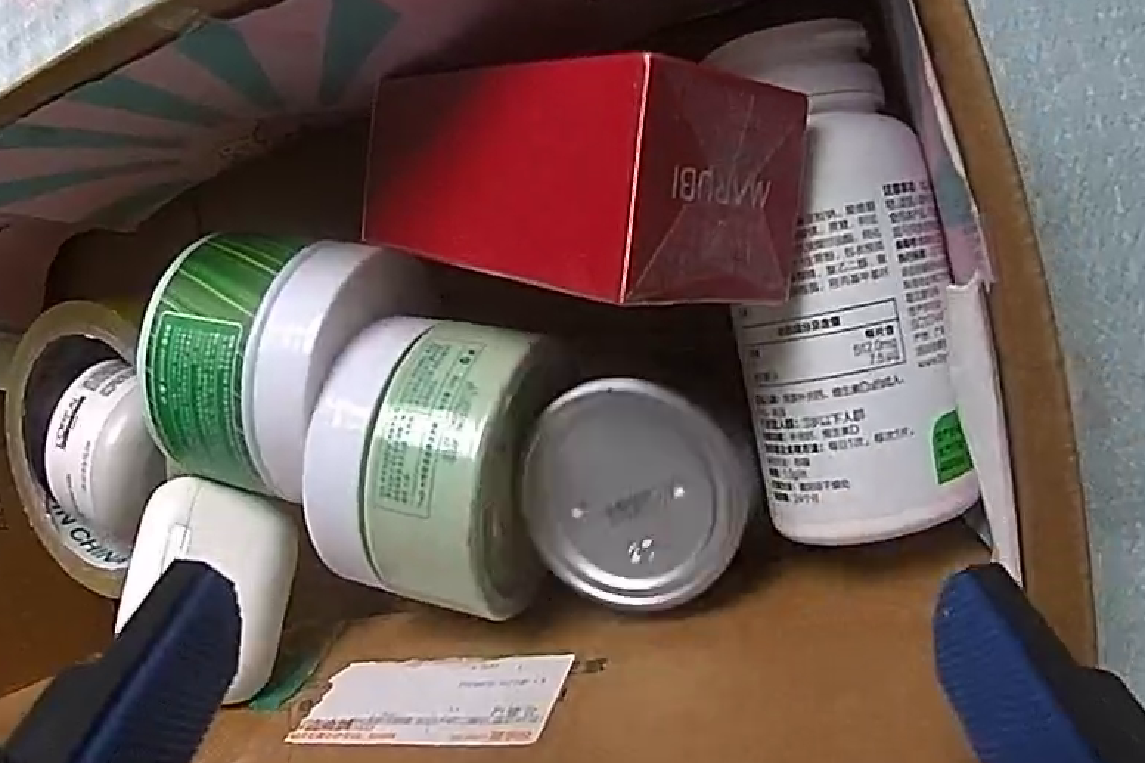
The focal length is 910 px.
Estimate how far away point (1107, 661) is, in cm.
19.1
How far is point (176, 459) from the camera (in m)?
0.214
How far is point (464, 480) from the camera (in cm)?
17.8
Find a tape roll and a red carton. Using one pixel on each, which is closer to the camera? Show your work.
Tape roll: at (80, 334), depth ≈ 24.6 cm
Red carton: at (630, 174), depth ≈ 14.1 cm
Compare the depths: 14.1 < 24.6
Answer: red carton
